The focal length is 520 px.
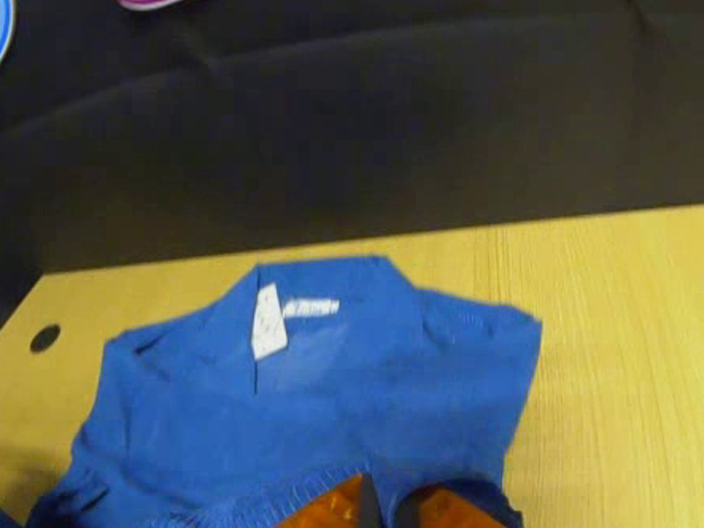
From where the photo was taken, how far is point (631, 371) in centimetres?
31.1

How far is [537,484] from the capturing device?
26.9 cm

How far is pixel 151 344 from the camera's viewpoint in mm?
487

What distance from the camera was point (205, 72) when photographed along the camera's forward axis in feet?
1.257

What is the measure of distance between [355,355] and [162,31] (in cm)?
34.0

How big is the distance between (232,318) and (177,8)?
12.67 inches

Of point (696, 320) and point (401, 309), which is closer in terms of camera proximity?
point (696, 320)

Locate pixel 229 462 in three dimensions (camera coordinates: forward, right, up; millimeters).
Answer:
(343, -92, -166)

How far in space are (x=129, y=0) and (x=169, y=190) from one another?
237 mm

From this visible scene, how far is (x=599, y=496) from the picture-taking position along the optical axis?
24.7 cm

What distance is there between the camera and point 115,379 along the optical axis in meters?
0.458

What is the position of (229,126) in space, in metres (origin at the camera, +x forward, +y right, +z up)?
(0.430, -0.110, 0.140)

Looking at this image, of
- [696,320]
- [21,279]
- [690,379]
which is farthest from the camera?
[21,279]

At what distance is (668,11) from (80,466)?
0.625 m

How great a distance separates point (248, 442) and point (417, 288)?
20.5 centimetres

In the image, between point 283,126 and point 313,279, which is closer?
point 283,126

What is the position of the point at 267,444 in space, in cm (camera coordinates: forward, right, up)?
(34.7, -6.3, -15.0)

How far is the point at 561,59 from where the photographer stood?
1.062 ft

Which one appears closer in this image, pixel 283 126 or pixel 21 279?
pixel 283 126

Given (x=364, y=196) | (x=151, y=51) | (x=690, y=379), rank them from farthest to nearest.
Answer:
1. (x=364, y=196)
2. (x=151, y=51)
3. (x=690, y=379)

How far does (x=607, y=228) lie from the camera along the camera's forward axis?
43.8 cm

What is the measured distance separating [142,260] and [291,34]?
1.359 ft

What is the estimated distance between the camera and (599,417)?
0.291 meters
